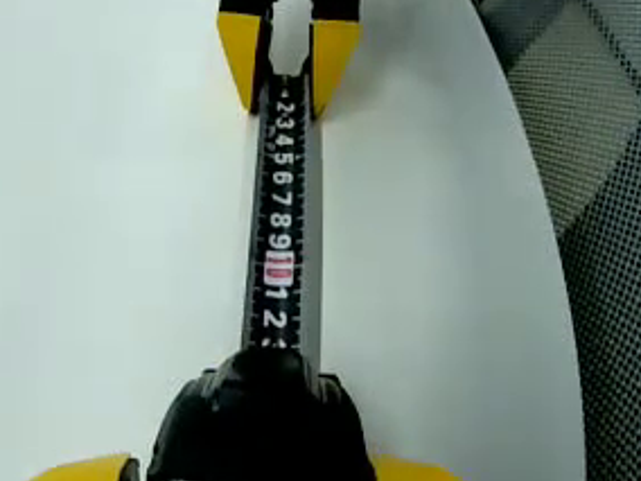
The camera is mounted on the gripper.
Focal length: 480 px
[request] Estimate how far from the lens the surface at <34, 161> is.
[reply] 8.3 in
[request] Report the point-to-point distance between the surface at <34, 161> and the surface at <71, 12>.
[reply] 5.7 in
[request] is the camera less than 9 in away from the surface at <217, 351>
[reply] yes
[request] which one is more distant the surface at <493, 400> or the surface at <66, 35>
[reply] the surface at <66, 35>
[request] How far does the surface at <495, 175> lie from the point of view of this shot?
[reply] 9.0 in
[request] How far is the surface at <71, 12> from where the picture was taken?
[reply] 11.0 in
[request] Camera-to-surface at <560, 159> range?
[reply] 9.8 in
